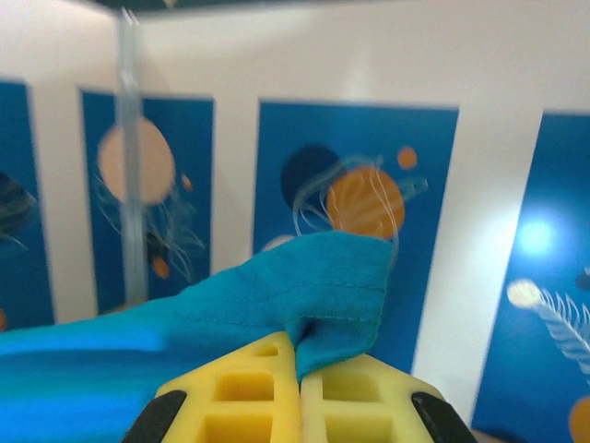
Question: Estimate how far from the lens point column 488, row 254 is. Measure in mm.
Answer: 651 millimeters.

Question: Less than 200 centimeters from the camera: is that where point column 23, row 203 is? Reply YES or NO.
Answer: YES.

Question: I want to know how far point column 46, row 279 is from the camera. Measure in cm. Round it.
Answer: 87 centimeters.

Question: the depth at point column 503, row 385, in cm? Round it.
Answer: 68 centimeters.

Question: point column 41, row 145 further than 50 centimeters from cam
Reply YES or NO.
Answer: YES.

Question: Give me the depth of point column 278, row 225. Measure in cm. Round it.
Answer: 84 centimeters.

